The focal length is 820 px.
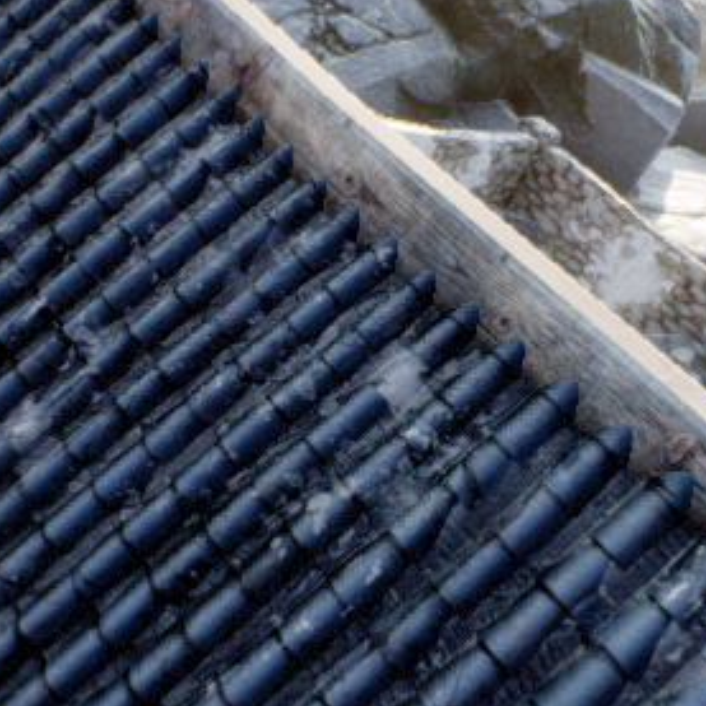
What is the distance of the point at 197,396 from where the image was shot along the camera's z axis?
2.52 meters

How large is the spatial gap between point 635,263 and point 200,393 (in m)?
13.1

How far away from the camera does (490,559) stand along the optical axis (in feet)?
6.76

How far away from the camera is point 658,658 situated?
6.24ft

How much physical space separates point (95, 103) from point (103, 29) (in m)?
0.40

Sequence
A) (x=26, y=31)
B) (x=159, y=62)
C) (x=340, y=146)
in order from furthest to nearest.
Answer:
(x=26, y=31), (x=159, y=62), (x=340, y=146)

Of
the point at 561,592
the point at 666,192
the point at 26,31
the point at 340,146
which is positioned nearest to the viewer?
the point at 561,592

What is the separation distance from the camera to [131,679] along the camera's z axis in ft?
7.43

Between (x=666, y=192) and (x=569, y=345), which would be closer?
(x=569, y=345)

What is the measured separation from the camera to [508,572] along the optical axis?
2.08m

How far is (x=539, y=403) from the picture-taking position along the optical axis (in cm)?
218

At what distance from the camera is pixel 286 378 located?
2500 mm

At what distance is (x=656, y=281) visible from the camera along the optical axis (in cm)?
1416

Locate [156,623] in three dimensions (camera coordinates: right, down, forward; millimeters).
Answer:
(-556, 765, 2342)

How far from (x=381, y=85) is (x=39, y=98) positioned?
39.6 feet

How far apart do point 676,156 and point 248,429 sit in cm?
2134

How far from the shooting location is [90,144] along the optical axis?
3119 millimetres

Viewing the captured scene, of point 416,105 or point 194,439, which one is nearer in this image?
point 194,439

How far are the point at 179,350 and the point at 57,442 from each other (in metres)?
0.51

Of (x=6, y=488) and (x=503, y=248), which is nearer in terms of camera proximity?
(x=503, y=248)

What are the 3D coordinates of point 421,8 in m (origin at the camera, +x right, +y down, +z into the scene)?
(1.41, -7.01, 16.46)

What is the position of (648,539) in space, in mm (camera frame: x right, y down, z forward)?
(726, 455, 1986)

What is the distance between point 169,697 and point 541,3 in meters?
17.1
